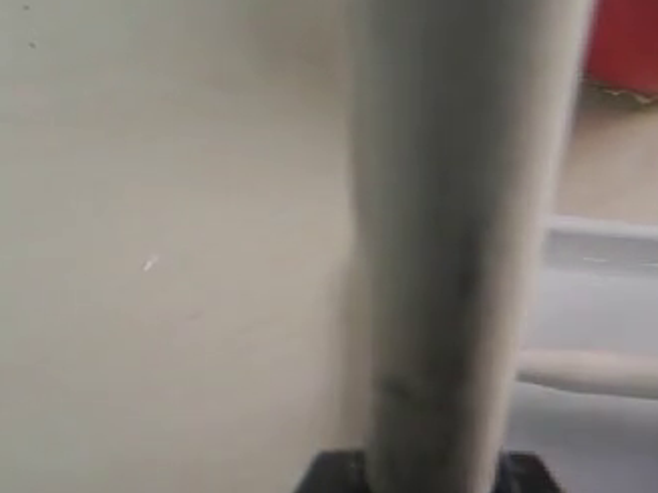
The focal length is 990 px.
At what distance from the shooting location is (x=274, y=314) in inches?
13.95

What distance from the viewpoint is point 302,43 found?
39.6 cm

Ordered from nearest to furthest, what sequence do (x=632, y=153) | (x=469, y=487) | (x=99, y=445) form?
(x=469, y=487) → (x=99, y=445) → (x=632, y=153)

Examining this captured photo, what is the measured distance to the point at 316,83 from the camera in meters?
0.390

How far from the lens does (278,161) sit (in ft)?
1.235

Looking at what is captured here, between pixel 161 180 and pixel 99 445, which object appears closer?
pixel 99 445

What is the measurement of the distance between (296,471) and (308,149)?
0.397ft

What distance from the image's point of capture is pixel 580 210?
14.96 inches

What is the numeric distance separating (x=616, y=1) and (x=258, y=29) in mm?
142

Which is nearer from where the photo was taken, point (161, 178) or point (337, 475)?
point (337, 475)

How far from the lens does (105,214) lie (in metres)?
0.363

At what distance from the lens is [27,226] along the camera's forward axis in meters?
0.359

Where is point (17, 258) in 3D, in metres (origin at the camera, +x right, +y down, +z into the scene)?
(-0.106, 0.004, 0.354)

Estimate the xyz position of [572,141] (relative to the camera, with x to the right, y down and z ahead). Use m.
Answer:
(0.098, -0.042, 0.390)

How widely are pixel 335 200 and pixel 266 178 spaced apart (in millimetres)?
27

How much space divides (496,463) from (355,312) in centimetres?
25.3

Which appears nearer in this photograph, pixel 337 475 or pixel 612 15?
pixel 337 475

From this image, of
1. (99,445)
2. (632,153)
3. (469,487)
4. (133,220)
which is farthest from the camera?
(632,153)

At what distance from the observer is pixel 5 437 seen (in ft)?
1.090

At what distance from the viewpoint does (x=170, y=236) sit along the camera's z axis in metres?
0.362

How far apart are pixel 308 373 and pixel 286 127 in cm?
9.6

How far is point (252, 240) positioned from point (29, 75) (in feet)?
0.339

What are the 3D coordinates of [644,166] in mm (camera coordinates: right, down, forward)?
(127, -32, 389)
